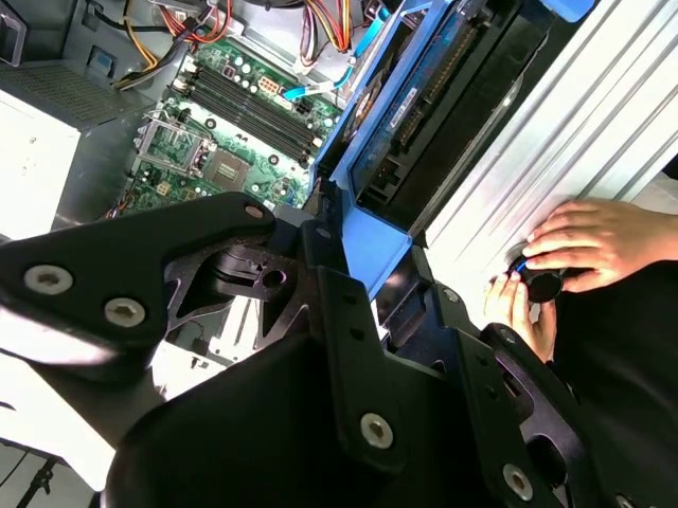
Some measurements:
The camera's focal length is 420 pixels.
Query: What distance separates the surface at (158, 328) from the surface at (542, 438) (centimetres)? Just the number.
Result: 9.1
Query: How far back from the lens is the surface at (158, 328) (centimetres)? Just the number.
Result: 6.7
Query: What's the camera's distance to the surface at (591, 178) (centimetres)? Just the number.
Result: 48.9
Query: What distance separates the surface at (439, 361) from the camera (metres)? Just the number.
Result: 0.102
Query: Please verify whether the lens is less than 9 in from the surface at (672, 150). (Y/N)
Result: N
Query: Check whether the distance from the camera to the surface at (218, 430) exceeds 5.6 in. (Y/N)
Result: N
